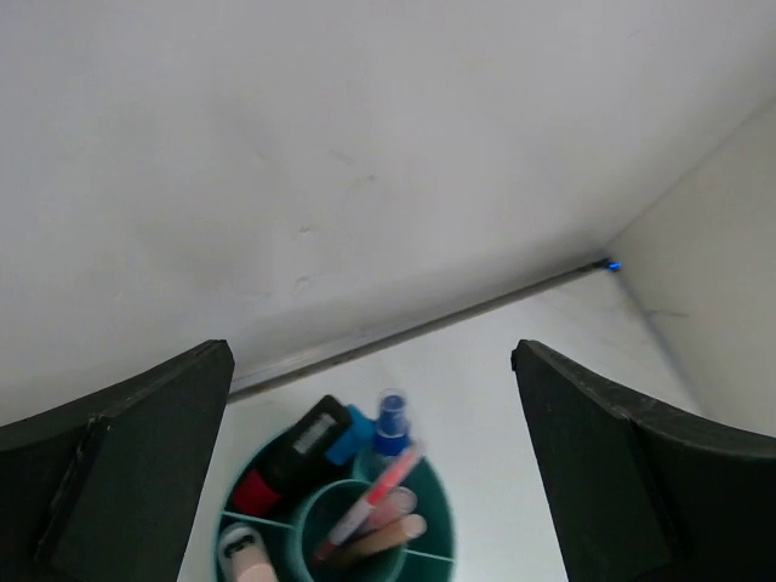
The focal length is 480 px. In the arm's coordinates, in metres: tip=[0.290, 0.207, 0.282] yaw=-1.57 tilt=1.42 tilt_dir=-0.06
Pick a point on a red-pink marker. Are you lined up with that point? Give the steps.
Red-pink marker: at (410, 457)
Where the gripper would land, going straight down: (283, 455)
Gap right in the image: about 0.059 m
Gap up in the image: about -0.009 m
Image right, in the arm's axes = (cos(yaw), sin(yaw)) = (cos(-1.57), sin(-1.57)) = (0.001, -1.000)
Image up, in the arm's axes = (-sin(yaw), cos(yaw)) = (1.000, 0.001)
Move = gap right * image right + gap up * image up = 0.059 * (0.001, -1.000) + (-0.009) * (1.000, 0.001) = (-0.009, -0.059) m
New position = tip + move = (0.290, 0.207) + (-0.009, -0.059) = (0.281, 0.148) m
Distance to move = sqrt((-0.009)^2 + (-0.059)^2) = 0.060 m
Lined up (within 0.02 m)? 0.060 >= 0.02, so no
